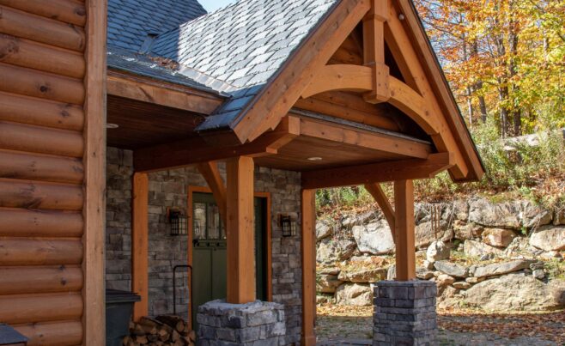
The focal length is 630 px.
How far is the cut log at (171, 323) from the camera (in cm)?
771.1
